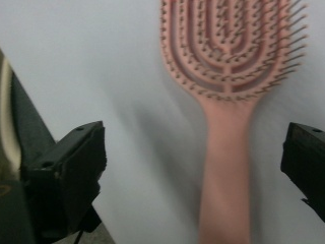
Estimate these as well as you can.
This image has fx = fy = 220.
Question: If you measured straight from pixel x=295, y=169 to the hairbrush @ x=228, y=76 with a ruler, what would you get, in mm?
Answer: 55 mm

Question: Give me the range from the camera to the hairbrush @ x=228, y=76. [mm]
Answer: 115 mm

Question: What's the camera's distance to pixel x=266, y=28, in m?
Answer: 0.115 m

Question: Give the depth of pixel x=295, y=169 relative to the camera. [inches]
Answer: 3.3 in

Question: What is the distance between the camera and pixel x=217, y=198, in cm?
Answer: 11.7 cm

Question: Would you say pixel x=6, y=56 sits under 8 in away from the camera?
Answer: Yes

